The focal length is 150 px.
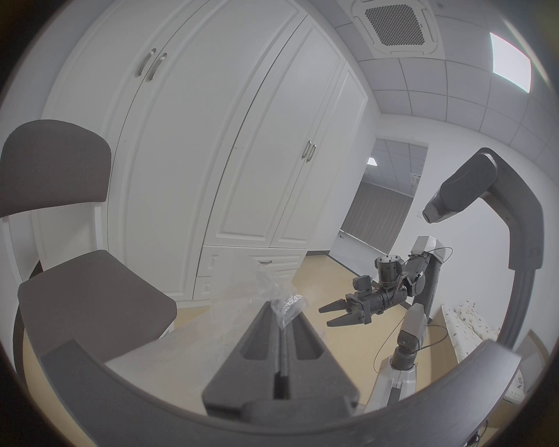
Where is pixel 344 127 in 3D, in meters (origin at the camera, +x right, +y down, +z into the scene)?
(0.439, -0.657, 0.862)

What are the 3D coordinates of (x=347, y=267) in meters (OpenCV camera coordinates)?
(1.229, 0.776, 2.524)

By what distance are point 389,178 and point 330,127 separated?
5.450 metres

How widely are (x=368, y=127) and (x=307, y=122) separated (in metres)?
2.174

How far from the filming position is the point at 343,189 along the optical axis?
2.258m

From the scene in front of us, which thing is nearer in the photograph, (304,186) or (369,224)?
(304,186)

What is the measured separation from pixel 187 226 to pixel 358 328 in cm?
147.1

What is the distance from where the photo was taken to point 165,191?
0.457 meters

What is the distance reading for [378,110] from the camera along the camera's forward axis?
6.535 ft

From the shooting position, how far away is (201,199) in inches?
21.81

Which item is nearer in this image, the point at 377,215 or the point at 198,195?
the point at 198,195

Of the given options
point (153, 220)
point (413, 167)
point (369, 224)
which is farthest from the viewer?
point (369, 224)

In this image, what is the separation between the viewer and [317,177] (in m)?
0.909

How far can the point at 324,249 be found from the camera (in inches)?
104.49

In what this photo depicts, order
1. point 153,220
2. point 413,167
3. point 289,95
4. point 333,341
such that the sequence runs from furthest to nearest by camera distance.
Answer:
point 413,167, point 333,341, point 289,95, point 153,220

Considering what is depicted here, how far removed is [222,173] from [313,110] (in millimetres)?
580

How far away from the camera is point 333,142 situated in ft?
2.834

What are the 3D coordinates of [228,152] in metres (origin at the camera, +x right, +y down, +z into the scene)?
(-0.197, -0.281, 0.541)

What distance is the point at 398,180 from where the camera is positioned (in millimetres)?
4345

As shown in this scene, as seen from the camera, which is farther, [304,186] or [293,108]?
[304,186]

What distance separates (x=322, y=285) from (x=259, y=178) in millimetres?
1424

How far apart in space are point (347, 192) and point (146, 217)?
258.5cm

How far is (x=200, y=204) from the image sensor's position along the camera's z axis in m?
0.561
